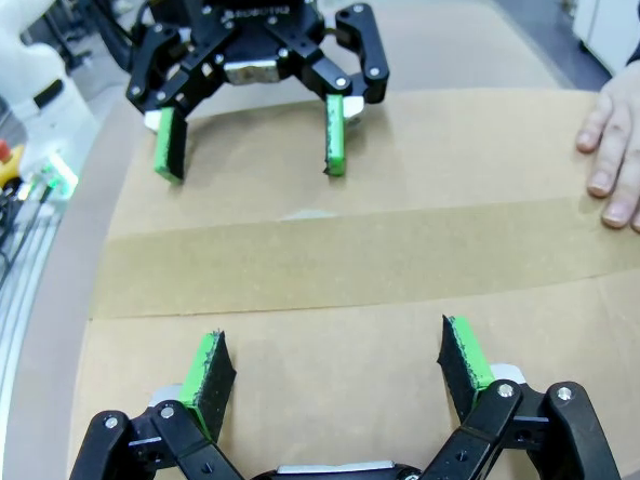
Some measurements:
Which is at less depth: the surface at (560, 249) or the surface at (109, 61)? Return JSON. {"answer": "surface at (560, 249)"}
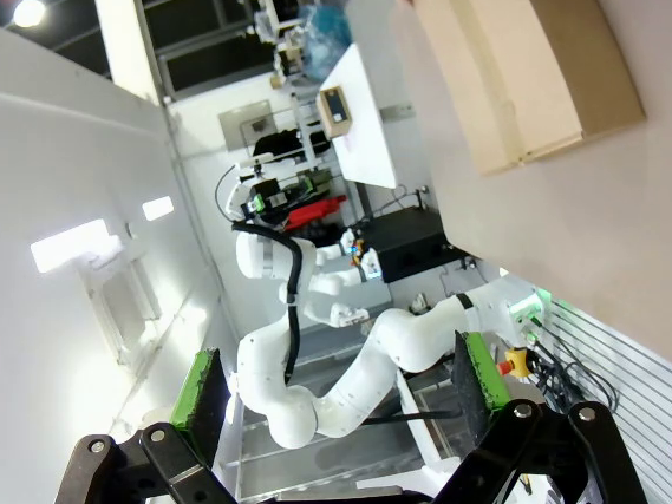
Which is at less depth: the box @ (532, 54) or the surface at (284, 157)? Return JSON. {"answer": "box @ (532, 54)"}
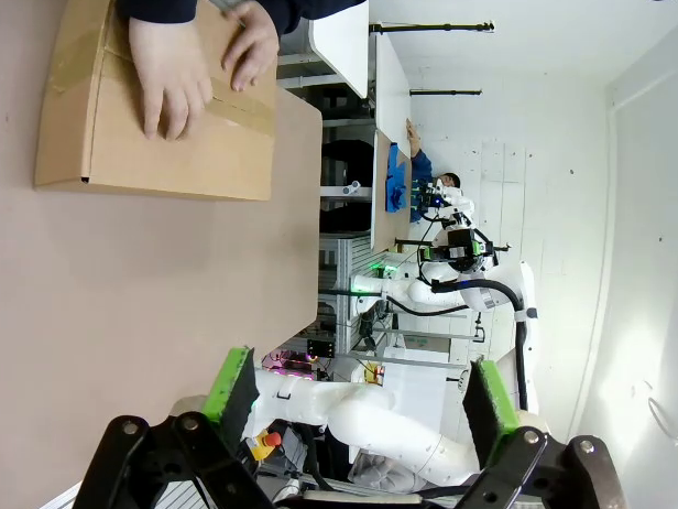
Which is at less depth: the surface at (31, 291) or the surface at (378, 114)? Return JSON. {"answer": "surface at (31, 291)"}
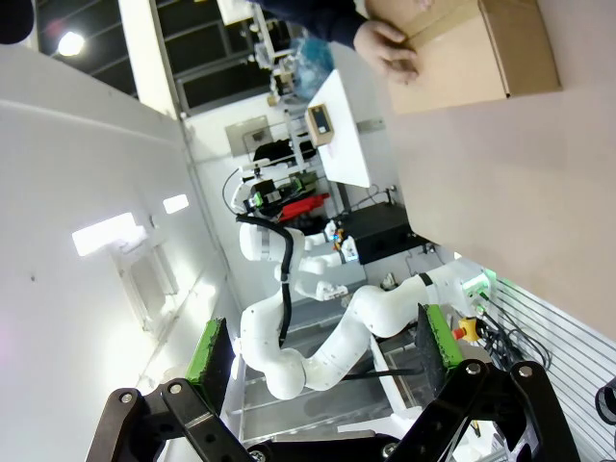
Which is at less depth: the surface at (223, 40) or the box @ (476, 49)? Return JSON. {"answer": "box @ (476, 49)"}
